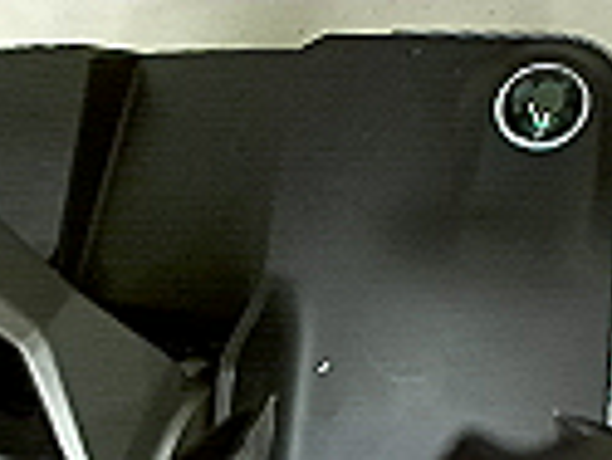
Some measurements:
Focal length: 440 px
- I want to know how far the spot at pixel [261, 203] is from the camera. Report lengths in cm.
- It's roughly 35.8 centimetres from the lens.
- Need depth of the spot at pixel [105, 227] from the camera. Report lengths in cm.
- 41.5 centimetres.
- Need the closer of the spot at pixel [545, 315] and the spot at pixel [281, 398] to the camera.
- The nearer one is the spot at pixel [545, 315].
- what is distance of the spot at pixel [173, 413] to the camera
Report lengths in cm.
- I'd say 25.8 centimetres.
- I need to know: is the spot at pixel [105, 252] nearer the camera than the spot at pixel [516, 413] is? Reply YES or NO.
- NO
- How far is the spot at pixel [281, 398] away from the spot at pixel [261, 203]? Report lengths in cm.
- That's roughly 14.8 centimetres.
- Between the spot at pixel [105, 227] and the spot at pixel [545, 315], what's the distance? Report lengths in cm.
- Approximately 36.5 centimetres.
